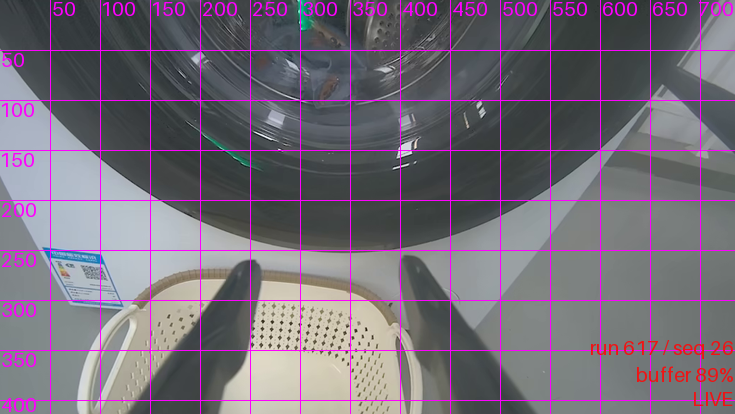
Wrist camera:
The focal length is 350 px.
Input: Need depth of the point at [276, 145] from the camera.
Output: 29 cm
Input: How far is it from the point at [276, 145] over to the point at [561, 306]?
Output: 62 cm
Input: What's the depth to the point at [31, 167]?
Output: 28 cm
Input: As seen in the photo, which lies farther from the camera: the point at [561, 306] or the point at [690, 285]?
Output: The point at [690, 285]
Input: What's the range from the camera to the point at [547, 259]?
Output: 77 cm
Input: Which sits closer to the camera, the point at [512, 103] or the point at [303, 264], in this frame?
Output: The point at [512, 103]
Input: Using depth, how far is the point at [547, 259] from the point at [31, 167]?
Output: 86 cm
